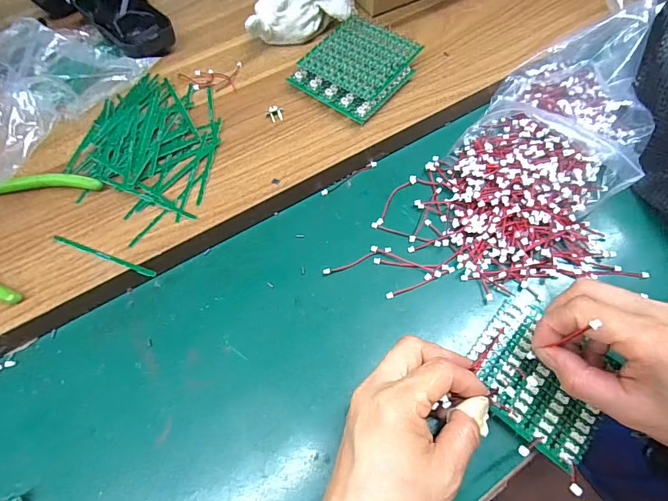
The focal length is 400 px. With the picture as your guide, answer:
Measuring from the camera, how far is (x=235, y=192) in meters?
0.323

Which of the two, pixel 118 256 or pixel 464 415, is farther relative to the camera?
pixel 118 256

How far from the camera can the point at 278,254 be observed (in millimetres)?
325

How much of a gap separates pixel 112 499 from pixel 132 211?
0.197 m

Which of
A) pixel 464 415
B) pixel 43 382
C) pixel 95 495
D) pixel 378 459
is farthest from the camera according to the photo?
pixel 43 382

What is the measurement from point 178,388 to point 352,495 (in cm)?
14.7

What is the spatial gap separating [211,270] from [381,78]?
0.217 metres

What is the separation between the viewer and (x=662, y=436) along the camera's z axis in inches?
7.82

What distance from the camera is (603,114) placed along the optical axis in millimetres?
324

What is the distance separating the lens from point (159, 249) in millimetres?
304

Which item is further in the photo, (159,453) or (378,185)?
(378,185)

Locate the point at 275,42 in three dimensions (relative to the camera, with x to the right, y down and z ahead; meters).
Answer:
(-0.057, -0.207, 0.397)

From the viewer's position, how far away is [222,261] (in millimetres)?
326

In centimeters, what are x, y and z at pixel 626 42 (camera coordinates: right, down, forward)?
(25.4, -18.1, 32.9)

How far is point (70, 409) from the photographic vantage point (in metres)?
0.286

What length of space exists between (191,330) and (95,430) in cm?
8.7

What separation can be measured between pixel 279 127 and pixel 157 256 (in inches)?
5.81

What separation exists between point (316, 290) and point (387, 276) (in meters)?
0.056

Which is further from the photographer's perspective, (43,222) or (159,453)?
(43,222)

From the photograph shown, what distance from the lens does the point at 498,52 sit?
380 mm

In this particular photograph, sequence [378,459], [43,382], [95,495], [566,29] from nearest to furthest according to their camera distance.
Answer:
1. [378,459]
2. [95,495]
3. [43,382]
4. [566,29]

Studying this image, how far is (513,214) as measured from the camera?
30.4 centimetres

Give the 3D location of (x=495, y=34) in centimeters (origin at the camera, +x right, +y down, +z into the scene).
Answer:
(16.5, -22.0, 39.3)
